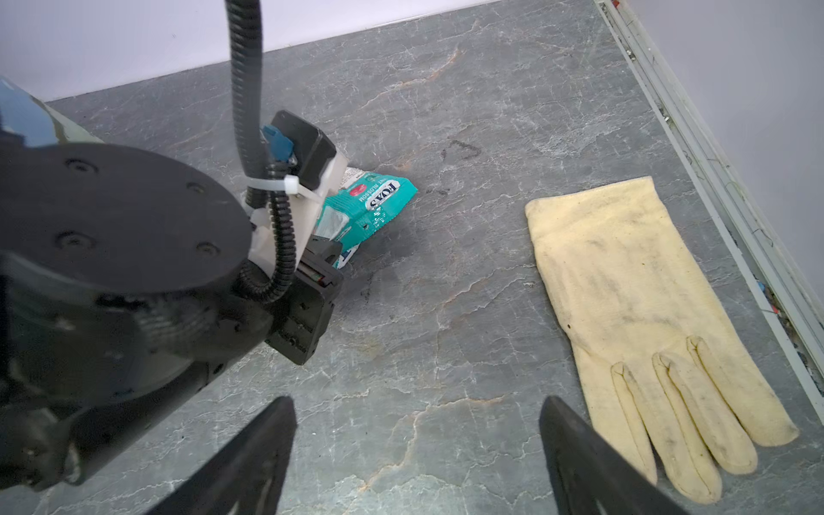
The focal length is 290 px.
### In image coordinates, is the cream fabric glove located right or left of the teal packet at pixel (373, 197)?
right

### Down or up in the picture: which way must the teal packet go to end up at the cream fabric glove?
down

